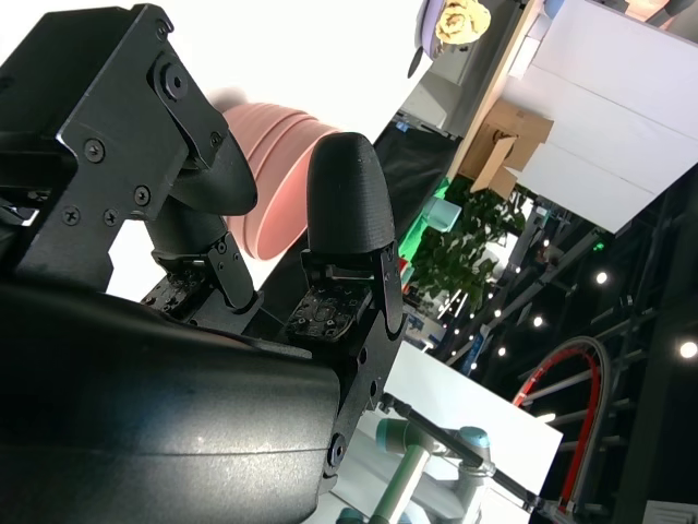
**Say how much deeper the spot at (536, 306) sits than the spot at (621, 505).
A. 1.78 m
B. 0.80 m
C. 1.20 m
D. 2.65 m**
A. 1.78 m

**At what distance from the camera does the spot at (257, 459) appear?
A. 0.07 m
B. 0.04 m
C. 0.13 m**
A. 0.07 m

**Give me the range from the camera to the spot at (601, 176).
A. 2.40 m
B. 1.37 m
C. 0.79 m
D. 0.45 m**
A. 2.40 m

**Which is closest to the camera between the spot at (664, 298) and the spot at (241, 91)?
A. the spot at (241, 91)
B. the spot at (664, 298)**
A. the spot at (241, 91)

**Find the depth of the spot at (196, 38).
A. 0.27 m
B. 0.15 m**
A. 0.27 m

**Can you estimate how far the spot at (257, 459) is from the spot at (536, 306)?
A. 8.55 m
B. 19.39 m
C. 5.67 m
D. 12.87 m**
C. 5.67 m

